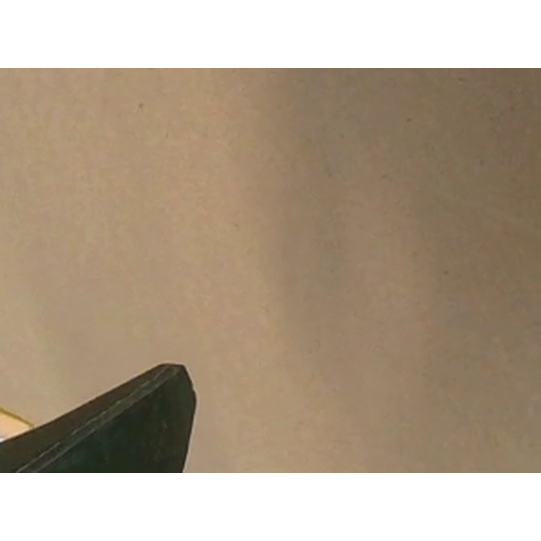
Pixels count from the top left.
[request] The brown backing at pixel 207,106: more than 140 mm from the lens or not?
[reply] Yes
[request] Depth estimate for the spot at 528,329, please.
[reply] From the viewpoint of this photo, the spot at 528,329 is 165 mm away.
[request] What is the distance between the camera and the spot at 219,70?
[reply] From the viewpoint of this photo, the spot at 219,70 is 205 mm away.
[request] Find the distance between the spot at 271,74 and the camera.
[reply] The depth of the spot at 271,74 is 193 mm.
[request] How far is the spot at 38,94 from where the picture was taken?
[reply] The image puts the spot at 38,94 at a depth of 264 mm.
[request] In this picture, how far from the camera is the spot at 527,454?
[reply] The distance between the lens and the spot at 527,454 is 177 mm.
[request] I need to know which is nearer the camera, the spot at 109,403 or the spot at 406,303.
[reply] In the comparison between the spot at 109,403 and the spot at 406,303, the closer to the camera is the spot at 109,403.
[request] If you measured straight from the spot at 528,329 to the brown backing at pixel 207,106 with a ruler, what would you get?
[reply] Taking depth into account, the spot at 528,329 and the brown backing at pixel 207,106 are 104 mm apart.
